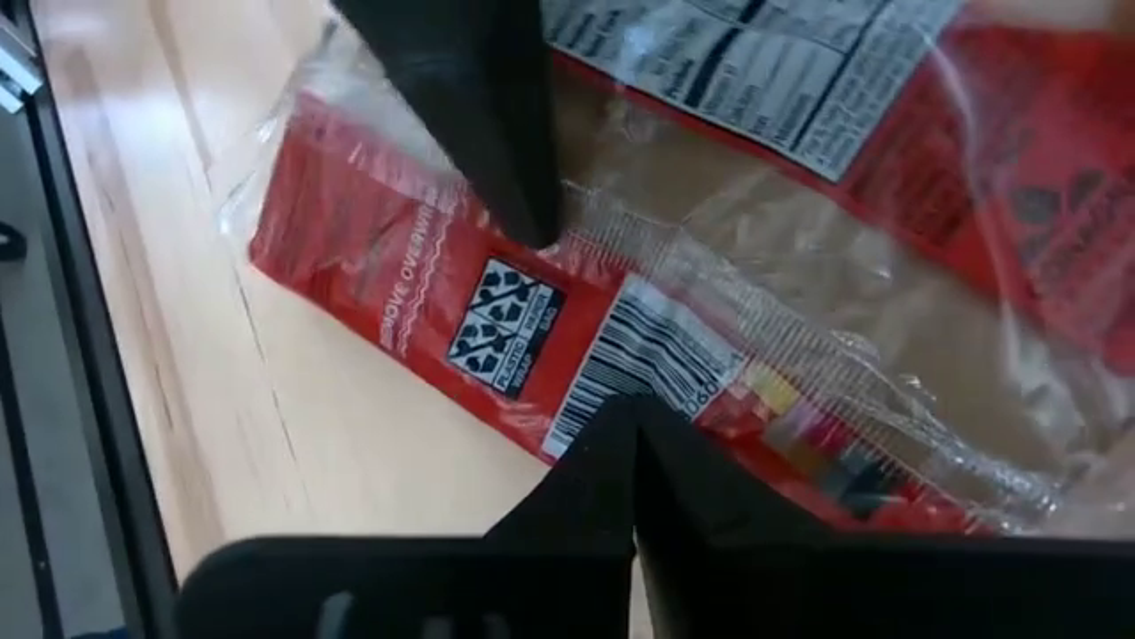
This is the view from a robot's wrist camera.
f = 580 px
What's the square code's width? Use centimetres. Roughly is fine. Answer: 2
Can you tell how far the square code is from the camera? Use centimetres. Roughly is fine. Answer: 14
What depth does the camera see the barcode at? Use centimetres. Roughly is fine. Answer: 12
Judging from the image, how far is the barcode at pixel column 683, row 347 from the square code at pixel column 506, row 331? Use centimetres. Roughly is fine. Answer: 4
